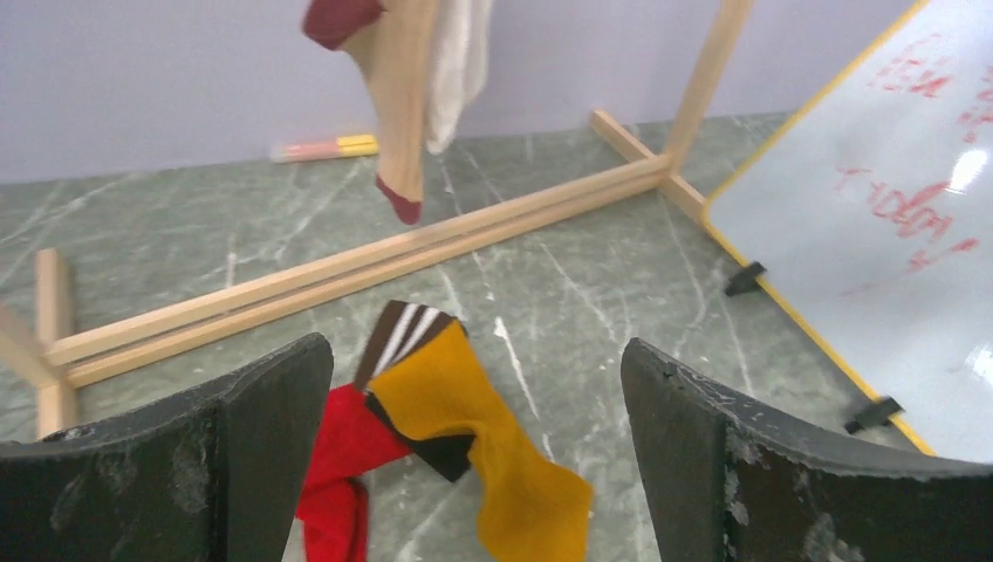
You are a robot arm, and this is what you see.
Of the two sideways gaps around the red sock at pixel (x=340, y=457), is the gap to the left border the larger one? Answer: No.
Picture this frame reflected across its vertical center line. On which side of the red sock at pixel (x=340, y=457), left or right, does the mustard sock at pixel (x=492, y=433) land? Answer: Left.
